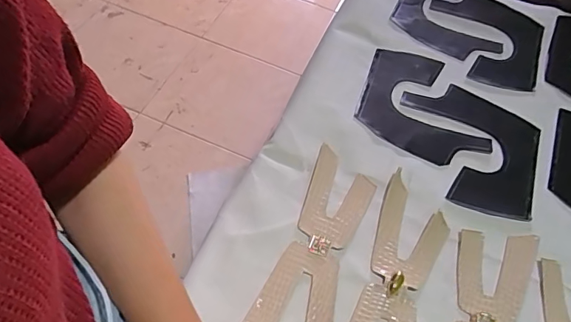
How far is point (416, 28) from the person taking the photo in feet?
2.328

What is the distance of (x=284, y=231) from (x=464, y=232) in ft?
0.657

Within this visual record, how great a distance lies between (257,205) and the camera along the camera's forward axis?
0.514 m

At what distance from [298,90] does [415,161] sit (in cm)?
17.6

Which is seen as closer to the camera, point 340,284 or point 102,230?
point 102,230

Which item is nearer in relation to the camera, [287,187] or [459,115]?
[287,187]

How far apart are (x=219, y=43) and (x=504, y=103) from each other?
4.014ft

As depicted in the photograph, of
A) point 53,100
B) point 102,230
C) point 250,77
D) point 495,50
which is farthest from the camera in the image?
point 250,77

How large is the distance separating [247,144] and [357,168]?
89.6 centimetres

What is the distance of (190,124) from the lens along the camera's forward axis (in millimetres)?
1437

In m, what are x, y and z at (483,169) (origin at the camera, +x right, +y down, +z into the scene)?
(0.244, 0.009, 0.570)

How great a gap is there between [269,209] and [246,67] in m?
1.184

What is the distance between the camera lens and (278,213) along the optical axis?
20.18 inches

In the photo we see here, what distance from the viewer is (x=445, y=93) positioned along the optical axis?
64.1 centimetres

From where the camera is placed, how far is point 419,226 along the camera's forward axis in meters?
0.519

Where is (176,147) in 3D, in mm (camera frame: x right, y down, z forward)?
(-332, -44, 1412)

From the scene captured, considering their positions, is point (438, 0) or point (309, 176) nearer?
point (309, 176)

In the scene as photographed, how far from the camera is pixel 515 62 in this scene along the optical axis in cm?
67.6

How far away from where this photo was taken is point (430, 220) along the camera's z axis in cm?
52.2

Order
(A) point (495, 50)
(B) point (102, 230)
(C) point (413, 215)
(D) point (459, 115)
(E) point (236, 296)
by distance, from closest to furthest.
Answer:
(B) point (102, 230)
(E) point (236, 296)
(C) point (413, 215)
(D) point (459, 115)
(A) point (495, 50)

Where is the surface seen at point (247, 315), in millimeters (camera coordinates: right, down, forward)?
(-36, 145, 451)

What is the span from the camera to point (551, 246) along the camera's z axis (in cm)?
51.8

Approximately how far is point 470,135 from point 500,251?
0.530 feet
